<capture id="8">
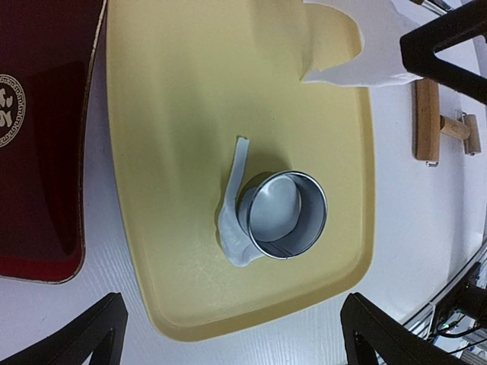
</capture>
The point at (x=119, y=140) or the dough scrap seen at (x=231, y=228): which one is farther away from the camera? The dough scrap seen at (x=231, y=228)
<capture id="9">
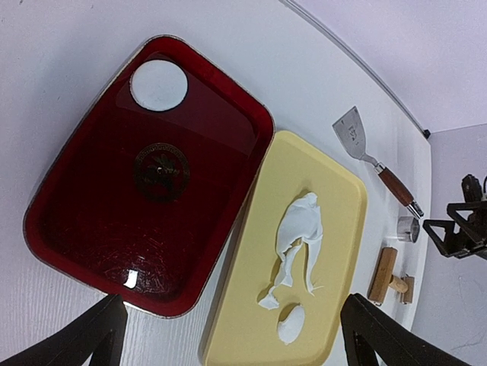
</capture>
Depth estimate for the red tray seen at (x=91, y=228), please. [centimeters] Approximately 19.6 centimeters
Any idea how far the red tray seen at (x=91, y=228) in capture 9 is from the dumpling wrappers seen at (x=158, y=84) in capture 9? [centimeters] Approximately 14.5 centimeters
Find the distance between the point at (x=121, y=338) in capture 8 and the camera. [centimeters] Approximately 8.5 centimeters
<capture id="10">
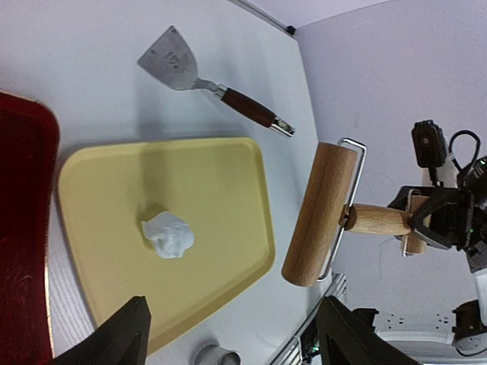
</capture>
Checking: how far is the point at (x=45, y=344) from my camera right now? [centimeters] Approximately 14.5 centimeters
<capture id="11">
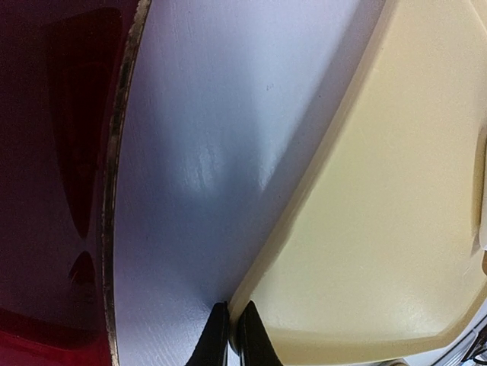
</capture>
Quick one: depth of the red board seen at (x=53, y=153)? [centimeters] Approximately 6.4 centimeters
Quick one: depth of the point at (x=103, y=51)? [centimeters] Approximately 6.1 centimeters
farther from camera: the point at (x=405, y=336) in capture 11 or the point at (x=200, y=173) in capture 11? The point at (x=405, y=336) in capture 11
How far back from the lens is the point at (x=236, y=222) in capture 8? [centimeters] Approximately 19.5 centimeters
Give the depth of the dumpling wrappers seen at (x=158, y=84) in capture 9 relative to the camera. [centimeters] Approximately 22.9 centimeters
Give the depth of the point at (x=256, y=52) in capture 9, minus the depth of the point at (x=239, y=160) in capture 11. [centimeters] 22.7 centimeters
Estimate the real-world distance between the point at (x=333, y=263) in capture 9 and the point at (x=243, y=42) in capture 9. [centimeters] Approximately 32.9 centimeters
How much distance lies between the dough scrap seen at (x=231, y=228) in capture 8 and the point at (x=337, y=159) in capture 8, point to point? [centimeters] Approximately 11.3 centimeters
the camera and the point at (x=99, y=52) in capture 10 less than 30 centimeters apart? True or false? True
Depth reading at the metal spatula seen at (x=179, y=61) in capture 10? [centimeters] Approximately 31.0 centimeters
